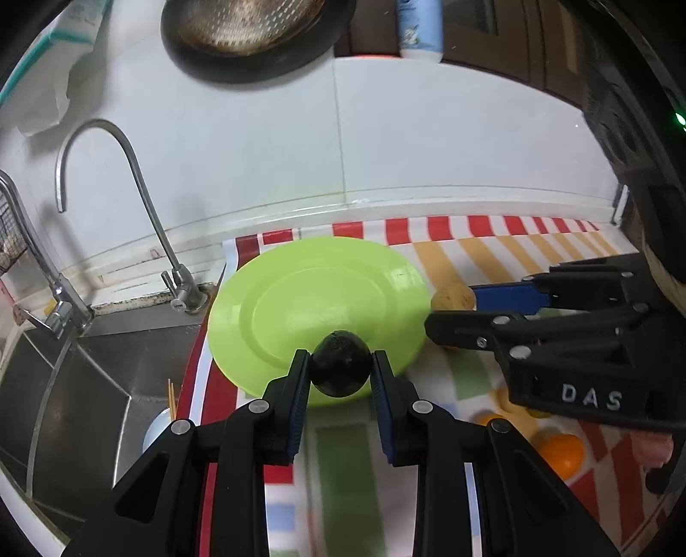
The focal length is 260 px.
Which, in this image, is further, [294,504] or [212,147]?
[212,147]

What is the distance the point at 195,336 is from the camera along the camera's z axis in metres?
0.276

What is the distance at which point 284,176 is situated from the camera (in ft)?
1.030

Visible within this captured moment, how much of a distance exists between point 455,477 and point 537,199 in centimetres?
49.5

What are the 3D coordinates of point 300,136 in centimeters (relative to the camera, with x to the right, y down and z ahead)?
(-4.8, -18.9, 28.0)

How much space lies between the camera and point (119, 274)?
0.343m

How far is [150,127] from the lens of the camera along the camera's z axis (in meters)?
0.225

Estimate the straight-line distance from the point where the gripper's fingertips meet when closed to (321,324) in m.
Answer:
0.117

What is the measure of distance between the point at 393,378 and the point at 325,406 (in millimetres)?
109

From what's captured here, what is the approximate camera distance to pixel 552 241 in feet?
1.091

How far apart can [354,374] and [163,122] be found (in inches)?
14.18

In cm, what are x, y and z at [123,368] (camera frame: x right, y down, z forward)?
(-27.7, 9.9, 24.1)

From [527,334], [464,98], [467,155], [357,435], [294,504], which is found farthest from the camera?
[467,155]

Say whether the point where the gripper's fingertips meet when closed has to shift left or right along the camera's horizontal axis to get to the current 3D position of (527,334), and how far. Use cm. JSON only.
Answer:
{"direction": "right", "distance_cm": 7.2}

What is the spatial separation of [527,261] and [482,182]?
141mm

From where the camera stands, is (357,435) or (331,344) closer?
(331,344)

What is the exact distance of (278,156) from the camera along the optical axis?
0.965 ft

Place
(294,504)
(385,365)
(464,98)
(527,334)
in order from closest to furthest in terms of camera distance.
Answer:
(527,334) < (385,365) < (294,504) < (464,98)

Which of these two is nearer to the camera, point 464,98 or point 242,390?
point 242,390

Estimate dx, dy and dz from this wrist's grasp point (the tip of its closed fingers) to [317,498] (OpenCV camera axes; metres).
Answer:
(-0.015, 0.103, 0.004)

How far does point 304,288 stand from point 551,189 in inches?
19.08

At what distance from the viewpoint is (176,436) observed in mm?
60

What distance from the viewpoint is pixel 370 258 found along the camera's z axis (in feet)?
0.980

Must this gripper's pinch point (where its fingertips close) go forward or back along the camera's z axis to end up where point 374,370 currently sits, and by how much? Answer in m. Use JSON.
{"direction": "back", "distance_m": 0.018}

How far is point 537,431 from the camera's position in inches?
5.62

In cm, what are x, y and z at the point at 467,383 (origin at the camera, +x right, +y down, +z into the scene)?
(10.4, 7.6, 18.9)

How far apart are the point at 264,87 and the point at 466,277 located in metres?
0.329
